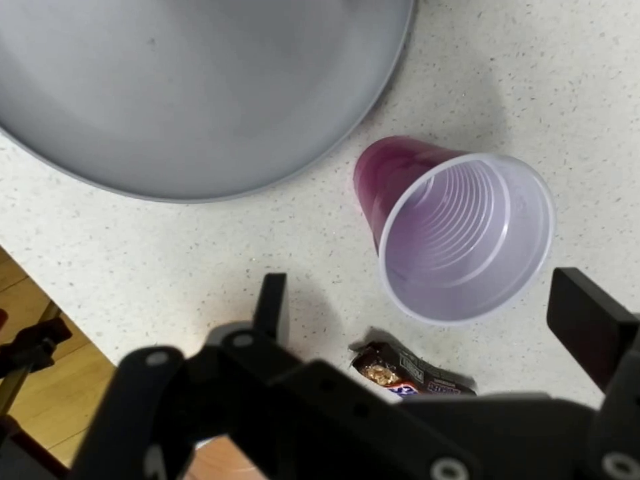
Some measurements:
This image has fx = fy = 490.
What's the z-distance of pixel [100, 458] from the camera in cm? A rough figure will do.

8

How far off is pixel [522, 331] from whoever took this picture in cm? A rough figure will do.

43

I need to know which is nearer the camera, pixel [395, 172] or pixel [141, 237].

pixel [395, 172]

What's the camera depth reading for pixel [188, 235] in cm? A rough figure will do.

33

what is distance of pixel [217, 178] to the camera
Measure in cm. A rough figure will do.

31

What's the distance to pixel [492, 33] from the camera position in cm? A rough figure will do.

31

Let me check the distance from pixel [395, 172] to pixel [141, 237]. Measure in cm. A rough figure will do.

18

